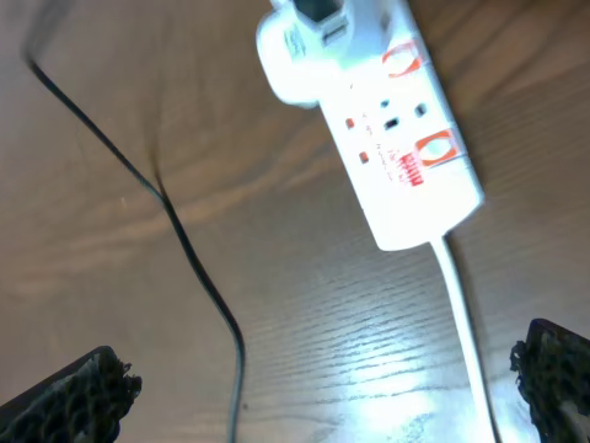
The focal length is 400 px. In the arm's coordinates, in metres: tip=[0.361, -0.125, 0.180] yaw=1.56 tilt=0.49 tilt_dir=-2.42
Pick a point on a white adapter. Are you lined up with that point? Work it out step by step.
White adapter: pixel (342, 48)
Spot straight below the gripper: (399, 254)
Error right in the image ≈ -0.023 m
Error up in the image ≈ 0.115 m
Image right, in the arm's axes = (cos(yaw), sin(yaw)) = (cos(1.56), sin(1.56)) = (0.011, 1.000)
Image up, in the arm's axes = (-sin(yaw), cos(yaw)) = (-1.000, 0.011)
Move = error right × image right + error up × image up = -0.023 × (0.011, 1.000) + 0.115 × (-1.000, 0.011) = (-0.115, -0.022) m
New position = tip + move = (0.361, -0.125) + (-0.115, -0.022) = (0.246, -0.147) m
Distance to move = √((-0.115)² + (-0.022)²) = 0.117 m
Lined up (within 0.02 m)? 0.117 ≥ 0.02, so no
